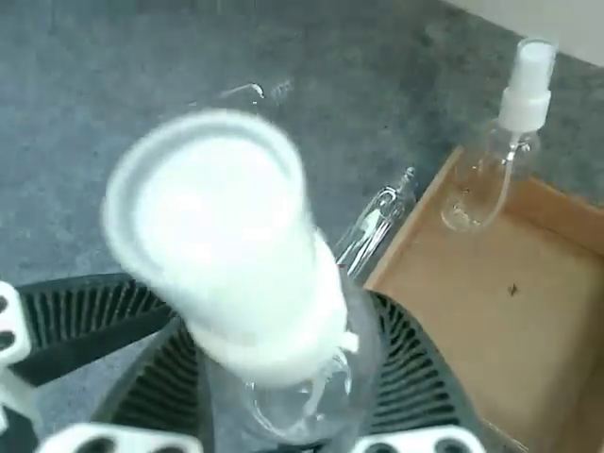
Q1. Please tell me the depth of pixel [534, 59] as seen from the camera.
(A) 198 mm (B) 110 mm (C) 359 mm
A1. (A)

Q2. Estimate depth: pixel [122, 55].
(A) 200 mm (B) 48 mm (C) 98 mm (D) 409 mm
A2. (D)

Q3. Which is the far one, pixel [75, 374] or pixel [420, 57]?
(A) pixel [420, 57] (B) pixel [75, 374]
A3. (A)

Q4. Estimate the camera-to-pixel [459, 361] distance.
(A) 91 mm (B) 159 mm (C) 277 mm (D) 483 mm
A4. (C)

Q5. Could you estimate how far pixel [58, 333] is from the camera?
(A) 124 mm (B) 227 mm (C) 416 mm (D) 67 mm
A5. (A)

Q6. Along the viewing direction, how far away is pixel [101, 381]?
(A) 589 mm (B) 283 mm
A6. (B)

